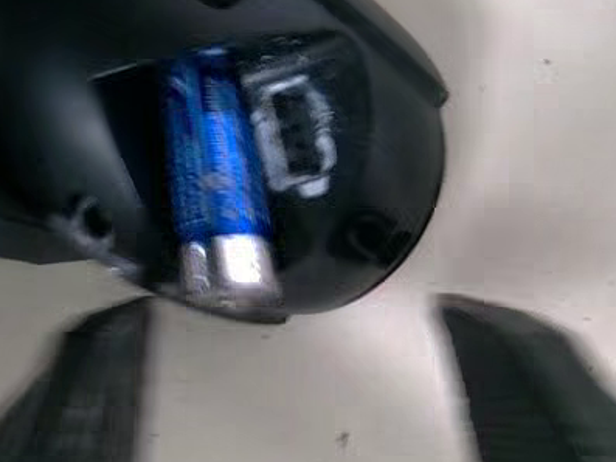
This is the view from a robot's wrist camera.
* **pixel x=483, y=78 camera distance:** 11 cm
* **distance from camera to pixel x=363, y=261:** 10 cm
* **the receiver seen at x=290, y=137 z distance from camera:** 9 cm
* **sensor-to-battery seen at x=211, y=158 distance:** 9 cm
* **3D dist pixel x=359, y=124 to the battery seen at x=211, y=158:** 2 cm
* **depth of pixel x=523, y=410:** 8 cm
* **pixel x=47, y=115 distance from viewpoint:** 9 cm
